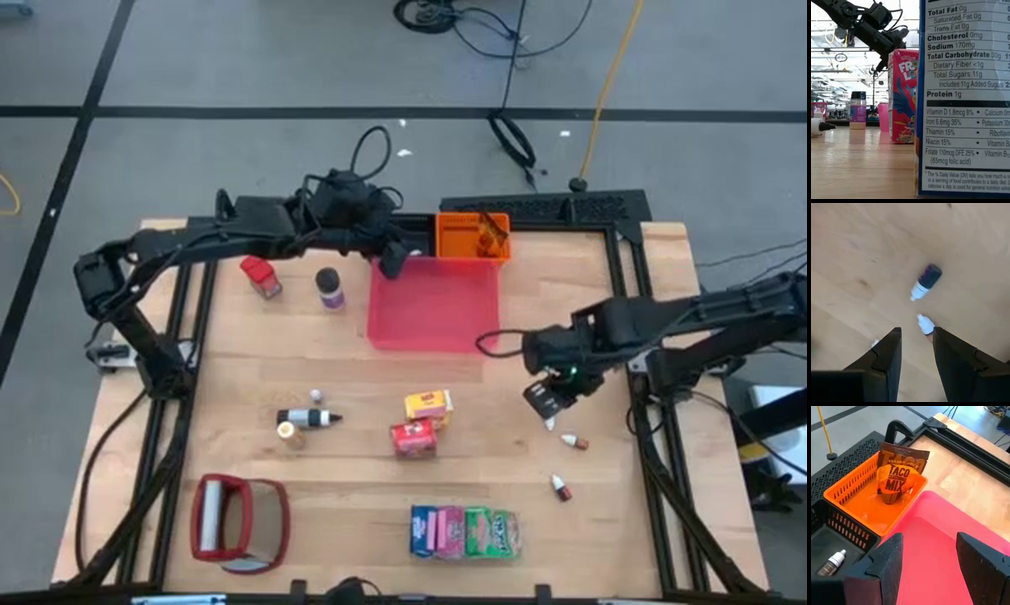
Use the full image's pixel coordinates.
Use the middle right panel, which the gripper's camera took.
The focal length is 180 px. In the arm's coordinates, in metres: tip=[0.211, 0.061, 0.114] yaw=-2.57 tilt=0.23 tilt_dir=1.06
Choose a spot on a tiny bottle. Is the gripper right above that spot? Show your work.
Tiny bottle: pixel (925, 280)
Going straight down, the gripper lands at: (927, 281)
Offset right in the image ≈ -0.002 m
Offset up in the image ≈ 0.002 m
Image right, in the arm's axes = (cos(yaw), sin(yaw)) = (cos(-2.57), sin(-2.57)) = (-0.841, -0.541)
Image up, in the arm's axes = (-sin(yaw), cos(yaw)) = (0.541, -0.841)
Move = offset right × image right + offset up × image up = -0.002 × (-0.841, -0.541) + 0.002 × (0.541, -0.841) = (0.003, -0.001) m
Goal = tip + move = (0.211, 0.061) + (0.003, -0.001) = (0.214, 0.060) m
Distance to move = √(0.003² + (-0.001)²) = 0.003 m
Lined up (within 0.02 m)? 0.003 < 0.02, so yes
